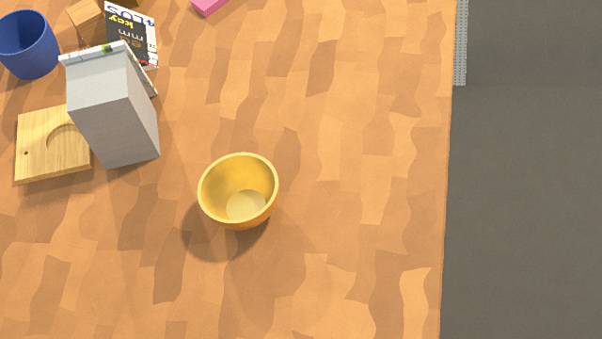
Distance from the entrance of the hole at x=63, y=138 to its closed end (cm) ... 0.4 cm
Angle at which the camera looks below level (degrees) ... 56°
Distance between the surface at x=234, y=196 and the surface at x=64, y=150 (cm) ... 22.0 cm
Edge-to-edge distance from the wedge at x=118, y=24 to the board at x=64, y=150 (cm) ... 4.9 cm
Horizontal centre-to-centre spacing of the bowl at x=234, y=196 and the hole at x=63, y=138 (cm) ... 24.4 cm
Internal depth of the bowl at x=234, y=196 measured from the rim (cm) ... 4.0 cm
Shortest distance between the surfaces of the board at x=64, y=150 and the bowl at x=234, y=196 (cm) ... 15.5 cm
